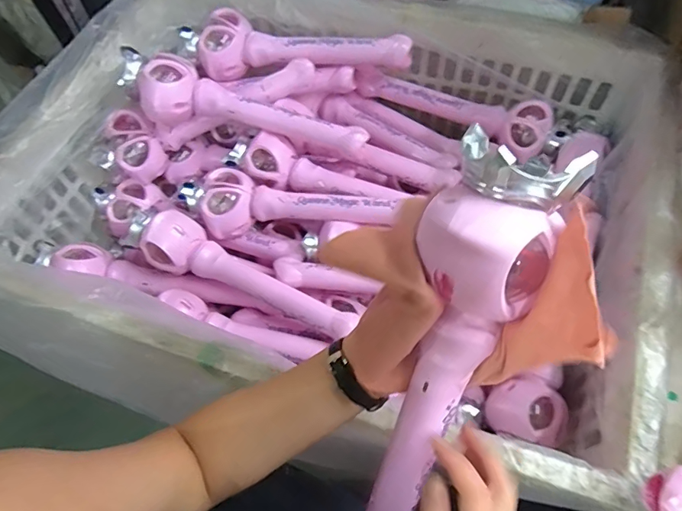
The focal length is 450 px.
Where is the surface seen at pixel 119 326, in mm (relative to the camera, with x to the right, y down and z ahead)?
(-233, 76, 477)

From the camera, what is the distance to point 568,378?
21.50 inches

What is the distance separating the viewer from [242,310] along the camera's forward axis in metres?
0.68

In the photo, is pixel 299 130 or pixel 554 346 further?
pixel 299 130

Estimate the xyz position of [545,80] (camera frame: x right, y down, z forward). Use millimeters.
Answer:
(323, -272, 734)

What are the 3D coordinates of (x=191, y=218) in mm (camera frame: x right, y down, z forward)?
(-227, -53, 700)

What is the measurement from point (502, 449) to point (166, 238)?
492 mm

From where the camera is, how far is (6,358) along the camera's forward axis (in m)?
1.20

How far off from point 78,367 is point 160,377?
12.5 centimetres

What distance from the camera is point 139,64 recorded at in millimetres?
673

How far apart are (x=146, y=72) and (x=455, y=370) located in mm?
597

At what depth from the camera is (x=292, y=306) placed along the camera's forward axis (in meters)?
0.66

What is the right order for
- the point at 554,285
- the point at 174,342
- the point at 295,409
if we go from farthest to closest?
the point at 174,342, the point at 295,409, the point at 554,285

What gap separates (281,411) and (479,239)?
213 mm

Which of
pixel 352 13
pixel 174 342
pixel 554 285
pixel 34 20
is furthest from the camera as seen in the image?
pixel 34 20

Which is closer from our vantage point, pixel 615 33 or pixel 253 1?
pixel 615 33

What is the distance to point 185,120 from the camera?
2.369ft

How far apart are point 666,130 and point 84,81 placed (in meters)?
0.79

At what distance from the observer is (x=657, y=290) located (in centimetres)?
45.3

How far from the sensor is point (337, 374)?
1.103 feet

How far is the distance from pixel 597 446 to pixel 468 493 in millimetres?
238

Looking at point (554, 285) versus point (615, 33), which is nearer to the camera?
point (554, 285)

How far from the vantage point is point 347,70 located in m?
0.77
